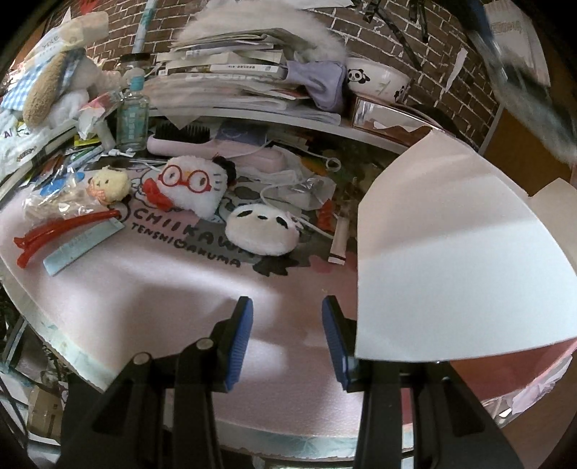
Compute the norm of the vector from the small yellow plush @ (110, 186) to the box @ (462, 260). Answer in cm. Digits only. 24.1
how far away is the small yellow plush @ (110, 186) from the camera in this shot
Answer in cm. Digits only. 14.9
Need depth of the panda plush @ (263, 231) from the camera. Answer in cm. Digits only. 16.0
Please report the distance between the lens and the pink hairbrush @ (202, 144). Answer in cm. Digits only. 24.4
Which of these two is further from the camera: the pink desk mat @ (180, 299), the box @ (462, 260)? pink desk mat
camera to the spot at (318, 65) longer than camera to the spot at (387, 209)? yes
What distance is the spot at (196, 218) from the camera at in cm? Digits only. 18.7
